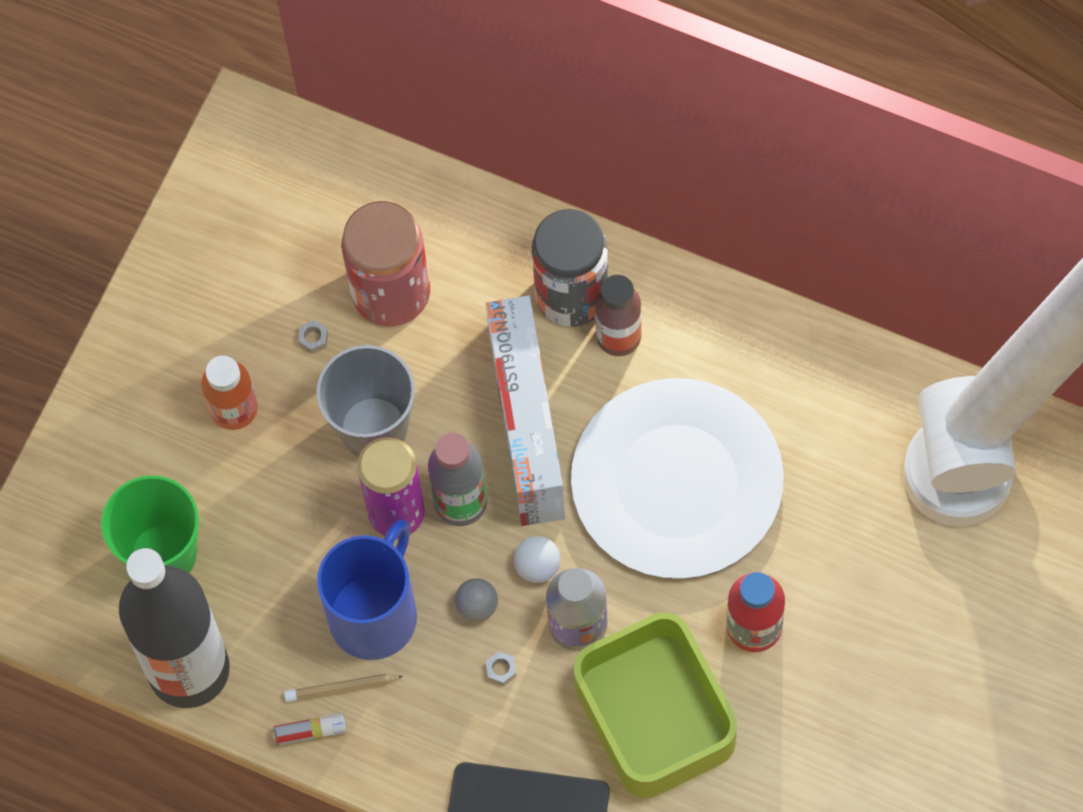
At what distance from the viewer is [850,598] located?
3328 mm

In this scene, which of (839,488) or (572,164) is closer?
(839,488)

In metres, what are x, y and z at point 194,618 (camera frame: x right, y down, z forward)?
(-0.299, 0.183, 3.134)

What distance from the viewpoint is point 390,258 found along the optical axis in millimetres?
3315

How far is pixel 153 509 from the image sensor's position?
10.966 feet

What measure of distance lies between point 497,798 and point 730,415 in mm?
422

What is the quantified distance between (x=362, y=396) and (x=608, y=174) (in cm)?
44.6

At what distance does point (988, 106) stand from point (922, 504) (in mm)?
1264

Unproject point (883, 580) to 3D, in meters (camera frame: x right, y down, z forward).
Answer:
(0.313, 0.160, 3.333)

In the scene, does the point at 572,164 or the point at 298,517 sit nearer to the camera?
the point at 298,517

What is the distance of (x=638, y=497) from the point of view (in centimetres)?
336.5

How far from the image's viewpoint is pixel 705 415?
3.39 m

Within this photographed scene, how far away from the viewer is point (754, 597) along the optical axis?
321.5 cm

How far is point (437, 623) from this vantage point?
10.933ft

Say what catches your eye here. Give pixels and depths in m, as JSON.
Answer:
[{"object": "pencil", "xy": [339, 687], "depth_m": 3.304}, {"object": "bin", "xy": [655, 705], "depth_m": 3.295}]

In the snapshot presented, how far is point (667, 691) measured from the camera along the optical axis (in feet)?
10.82

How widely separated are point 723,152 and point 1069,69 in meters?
1.09
